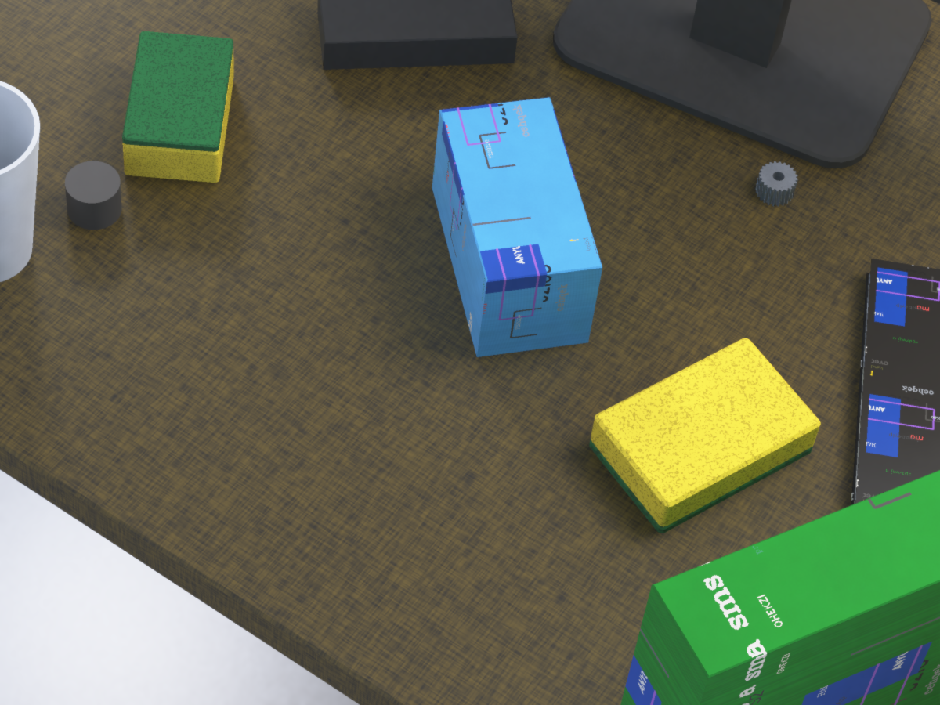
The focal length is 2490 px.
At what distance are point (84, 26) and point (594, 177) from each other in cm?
34.6

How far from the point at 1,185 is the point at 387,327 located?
0.244 metres

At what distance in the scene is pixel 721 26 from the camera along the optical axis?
5.302 feet

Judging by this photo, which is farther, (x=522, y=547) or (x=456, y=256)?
(x=456, y=256)

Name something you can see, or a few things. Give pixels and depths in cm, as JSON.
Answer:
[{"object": "gear", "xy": [776, 183], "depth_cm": 156.2}, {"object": "box", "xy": [515, 227], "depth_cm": 144.8}]

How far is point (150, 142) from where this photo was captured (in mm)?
1518

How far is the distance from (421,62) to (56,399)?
344mm

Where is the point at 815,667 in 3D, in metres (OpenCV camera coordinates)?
(0.168, 0.153, 1.211)

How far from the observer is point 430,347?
1486 mm

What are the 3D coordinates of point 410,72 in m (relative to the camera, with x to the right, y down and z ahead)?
(-0.039, -0.181, 1.614)

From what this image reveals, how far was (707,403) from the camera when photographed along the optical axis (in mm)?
1439

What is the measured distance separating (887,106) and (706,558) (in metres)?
0.368

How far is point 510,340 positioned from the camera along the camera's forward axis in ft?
4.844

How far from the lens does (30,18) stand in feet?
5.307

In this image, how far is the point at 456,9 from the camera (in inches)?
63.55

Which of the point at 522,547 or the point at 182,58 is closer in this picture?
the point at 522,547

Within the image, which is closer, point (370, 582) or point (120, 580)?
point (370, 582)

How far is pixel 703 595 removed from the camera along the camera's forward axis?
1184 millimetres
